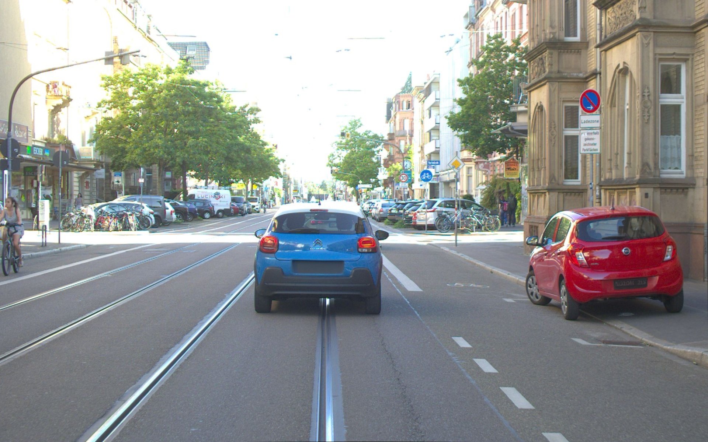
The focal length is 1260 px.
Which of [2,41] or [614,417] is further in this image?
[2,41]

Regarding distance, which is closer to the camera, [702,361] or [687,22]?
[702,361]

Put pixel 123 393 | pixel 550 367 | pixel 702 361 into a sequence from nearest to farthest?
pixel 123 393 → pixel 550 367 → pixel 702 361

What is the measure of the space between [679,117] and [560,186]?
272 inches

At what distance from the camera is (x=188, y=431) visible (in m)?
8.25

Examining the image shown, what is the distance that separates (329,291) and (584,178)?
17603 mm

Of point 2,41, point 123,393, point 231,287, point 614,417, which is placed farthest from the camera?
point 2,41

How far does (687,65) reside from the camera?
75.1 feet

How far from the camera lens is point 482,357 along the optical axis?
12.6 metres

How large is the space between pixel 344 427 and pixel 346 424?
238mm

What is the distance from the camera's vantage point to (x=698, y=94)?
22811 mm

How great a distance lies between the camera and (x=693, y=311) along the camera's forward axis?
17209 millimetres

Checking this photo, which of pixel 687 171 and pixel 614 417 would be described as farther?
pixel 687 171

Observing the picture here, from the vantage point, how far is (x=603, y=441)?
26.9 ft

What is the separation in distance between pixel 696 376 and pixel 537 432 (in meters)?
3.85

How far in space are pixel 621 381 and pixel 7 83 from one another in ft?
105

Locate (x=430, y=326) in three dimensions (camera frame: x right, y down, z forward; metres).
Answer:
(0.96, 1.34, 15.52)

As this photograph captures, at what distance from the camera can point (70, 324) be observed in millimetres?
15320

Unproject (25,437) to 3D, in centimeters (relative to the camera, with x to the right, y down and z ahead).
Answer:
(-207, 140, 804)

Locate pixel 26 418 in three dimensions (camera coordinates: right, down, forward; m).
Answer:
(-2.25, 1.39, 8.76)

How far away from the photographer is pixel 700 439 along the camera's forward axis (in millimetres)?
8382

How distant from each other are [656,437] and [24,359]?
6.30 metres

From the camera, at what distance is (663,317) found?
16811 mm
